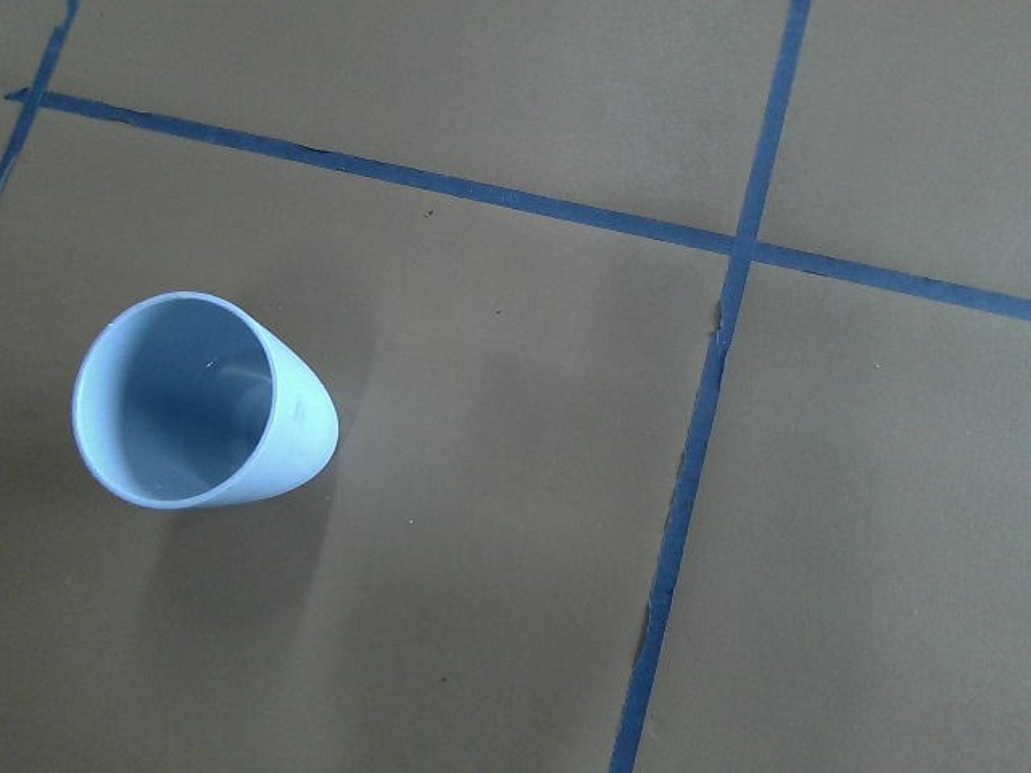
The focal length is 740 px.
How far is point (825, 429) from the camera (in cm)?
35.0
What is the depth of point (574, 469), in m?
0.357
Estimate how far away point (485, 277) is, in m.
0.378
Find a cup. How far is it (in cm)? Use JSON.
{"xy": [198, 411], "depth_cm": 34.8}
